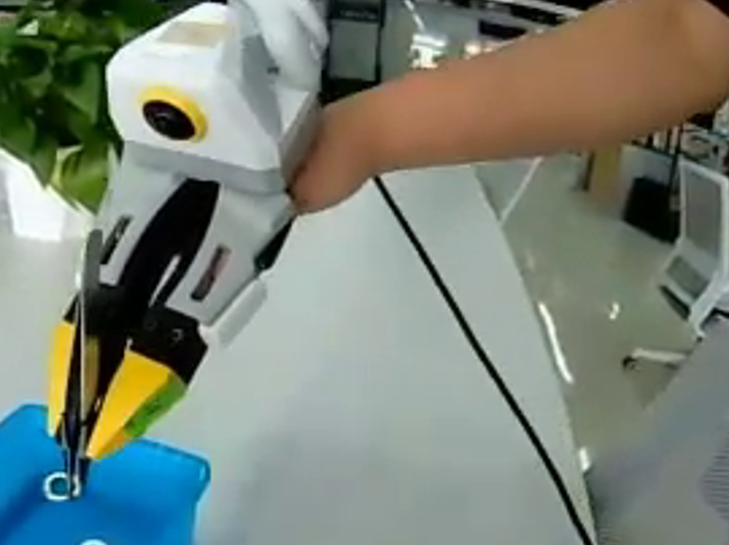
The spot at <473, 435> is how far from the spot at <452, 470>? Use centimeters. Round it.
~5 cm
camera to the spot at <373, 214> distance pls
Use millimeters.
~974 mm
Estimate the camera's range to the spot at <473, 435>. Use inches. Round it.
~17 in
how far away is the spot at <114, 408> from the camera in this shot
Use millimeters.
~196 mm
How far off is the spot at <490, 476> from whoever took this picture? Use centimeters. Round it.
~39 cm
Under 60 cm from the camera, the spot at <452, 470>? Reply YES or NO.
YES
